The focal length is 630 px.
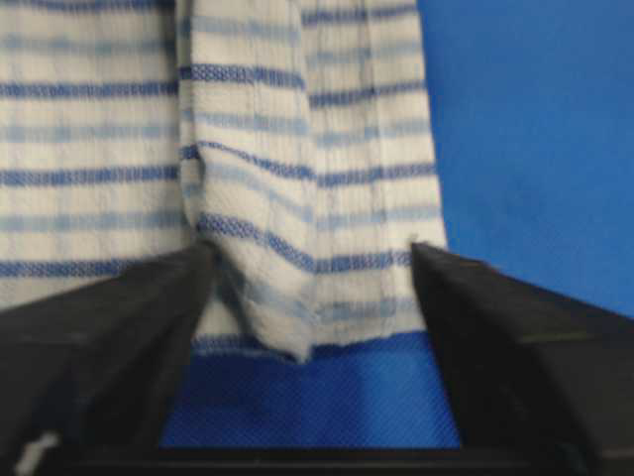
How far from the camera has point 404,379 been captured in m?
0.162

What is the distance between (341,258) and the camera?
16.1 centimetres

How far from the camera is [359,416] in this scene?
15.9 centimetres

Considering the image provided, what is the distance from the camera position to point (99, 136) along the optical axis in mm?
174

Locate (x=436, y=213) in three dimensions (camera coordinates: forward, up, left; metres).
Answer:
(0.164, 0.005, -0.034)

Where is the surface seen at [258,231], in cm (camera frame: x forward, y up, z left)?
(14.7, 0.0, 1.1)

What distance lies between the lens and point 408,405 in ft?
0.526

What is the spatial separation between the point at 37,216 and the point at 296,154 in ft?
0.233

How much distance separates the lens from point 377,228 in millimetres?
162

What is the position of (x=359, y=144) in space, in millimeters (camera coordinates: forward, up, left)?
(169, 24, -14)

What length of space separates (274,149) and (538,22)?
0.098m

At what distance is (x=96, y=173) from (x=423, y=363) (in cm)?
10.1

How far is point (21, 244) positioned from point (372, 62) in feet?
0.348

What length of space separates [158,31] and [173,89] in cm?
1.8

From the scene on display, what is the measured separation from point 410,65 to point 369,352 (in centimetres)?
7.9

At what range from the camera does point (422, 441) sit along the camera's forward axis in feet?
0.518

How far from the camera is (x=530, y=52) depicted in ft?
0.633

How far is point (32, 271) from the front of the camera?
16.3 cm
